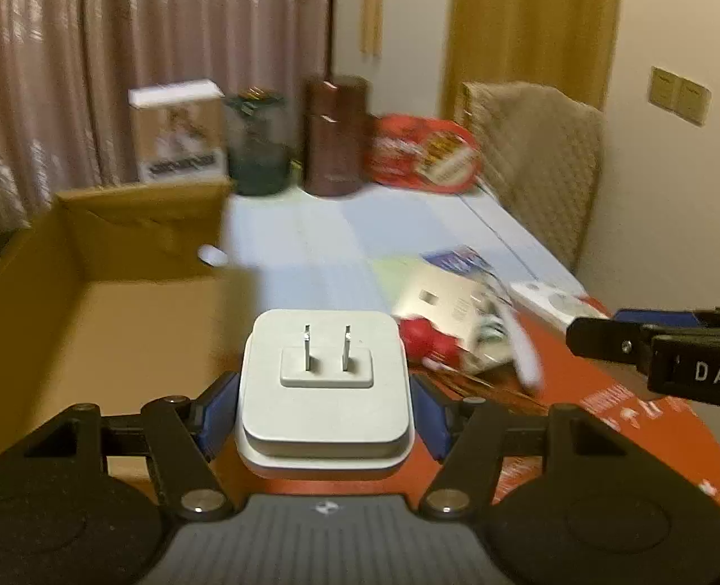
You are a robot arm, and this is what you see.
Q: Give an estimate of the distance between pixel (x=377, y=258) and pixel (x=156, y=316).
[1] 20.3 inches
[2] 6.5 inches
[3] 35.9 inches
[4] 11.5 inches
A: 4
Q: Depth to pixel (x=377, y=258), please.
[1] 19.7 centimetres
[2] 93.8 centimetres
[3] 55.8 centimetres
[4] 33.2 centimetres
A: 3
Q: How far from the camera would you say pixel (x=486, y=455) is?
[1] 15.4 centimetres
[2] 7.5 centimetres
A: 2
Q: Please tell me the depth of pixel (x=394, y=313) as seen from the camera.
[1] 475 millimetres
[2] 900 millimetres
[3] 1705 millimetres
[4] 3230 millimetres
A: 1
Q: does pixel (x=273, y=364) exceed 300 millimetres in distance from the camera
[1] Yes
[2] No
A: 2
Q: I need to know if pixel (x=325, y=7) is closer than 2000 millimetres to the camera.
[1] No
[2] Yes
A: 2
